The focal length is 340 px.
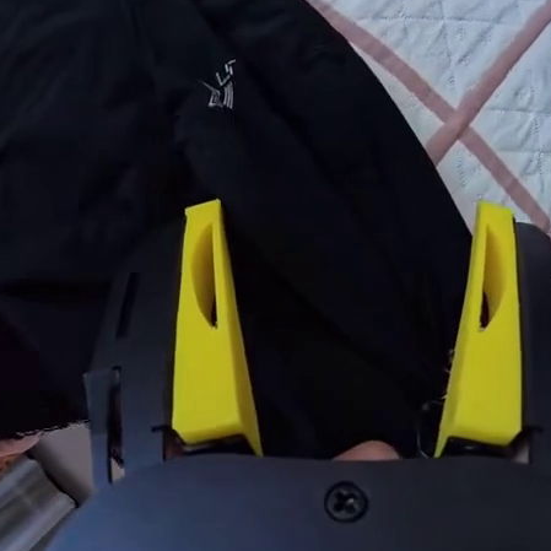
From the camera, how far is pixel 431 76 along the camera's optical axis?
158 millimetres

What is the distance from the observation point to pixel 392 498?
0.046 meters

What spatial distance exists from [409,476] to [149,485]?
44 millimetres

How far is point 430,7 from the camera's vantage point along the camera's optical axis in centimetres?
15.3

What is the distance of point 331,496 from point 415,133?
6.85 inches

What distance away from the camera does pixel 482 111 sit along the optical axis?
0.155 m

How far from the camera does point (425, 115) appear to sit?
0.162 metres

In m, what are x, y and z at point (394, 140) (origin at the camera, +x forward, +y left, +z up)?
(0.158, -0.058, 0.068)

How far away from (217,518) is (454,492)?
0.038 m

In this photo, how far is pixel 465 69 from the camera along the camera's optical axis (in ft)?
0.505

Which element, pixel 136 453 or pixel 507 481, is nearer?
pixel 507 481

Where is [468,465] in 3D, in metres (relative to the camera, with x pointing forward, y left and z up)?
(0.046, -0.030, -0.032)

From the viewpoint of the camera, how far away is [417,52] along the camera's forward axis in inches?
6.22

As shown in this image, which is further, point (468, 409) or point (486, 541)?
point (468, 409)

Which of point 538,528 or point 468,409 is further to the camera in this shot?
point 468,409

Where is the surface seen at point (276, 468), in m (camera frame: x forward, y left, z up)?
(0.053, 0.001, -0.032)

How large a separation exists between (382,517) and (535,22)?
0.875ft

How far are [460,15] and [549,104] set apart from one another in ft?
0.260

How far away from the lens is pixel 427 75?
159 millimetres

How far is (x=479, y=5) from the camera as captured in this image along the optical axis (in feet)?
0.479
